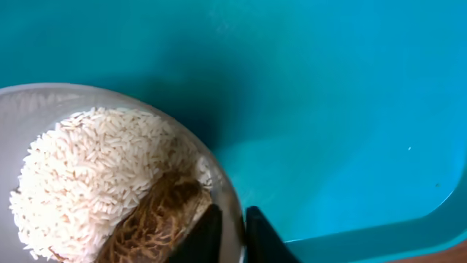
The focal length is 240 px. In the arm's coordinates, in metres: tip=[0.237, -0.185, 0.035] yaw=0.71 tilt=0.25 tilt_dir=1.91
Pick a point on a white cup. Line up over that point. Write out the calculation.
White cup: at (36, 109)
Spot straight below the gripper: (225, 175)
Error right in the picture ≈ -0.082 m
Error up in the picture ≈ 0.039 m
Picture right, in the arm's axes = (cos(yaw), sin(yaw)) = (cos(0.71), sin(0.71)) = (0.758, 0.652)
Picture up, in the arm's axes = (-sin(yaw), cos(yaw)) = (-0.652, 0.758)
Move = error right × picture right + error up × picture up = -0.082 × (0.758, 0.652) + 0.039 × (-0.652, 0.758) = (-0.088, -0.024) m
Goal = tip + move = (0.237, -0.185) + (-0.088, -0.024) = (0.149, -0.209) m
Length of the move = √((-0.088)² + (-0.024)²) = 0.091 m
Lined up before the move (within 0.02 m)? 0.091 ≥ 0.02, so no
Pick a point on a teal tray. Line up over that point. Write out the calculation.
Teal tray: at (329, 109)
Spot straight below the gripper: (225, 175)
Error right in the picture ≈ 0.058 m
Error up in the picture ≈ 0.037 m
Picture right, in the arm's axes = (cos(yaw), sin(yaw)) = (cos(0.71), sin(0.71)) = (0.758, 0.652)
Picture up, in the arm's axes = (-sin(yaw), cos(yaw)) = (-0.652, 0.758)
Move = error right × picture right + error up × picture up = 0.058 × (0.758, 0.652) + 0.037 × (-0.652, 0.758) = (0.020, 0.066) m
Goal = tip + move = (0.237, -0.185) + (0.020, 0.066) = (0.257, -0.119) m
Length of the move = √(0.020² + 0.066²) = 0.069 m
Lined up before the move (within 0.02 m)? 0.069 ≥ 0.02, so no
